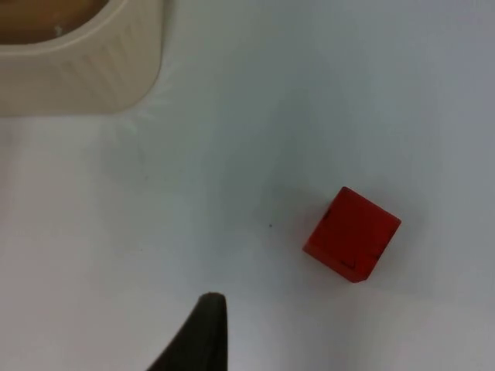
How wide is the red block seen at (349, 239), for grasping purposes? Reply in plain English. Side to side, the width of the red block seen at (349, 239) is about 47 millimeters.
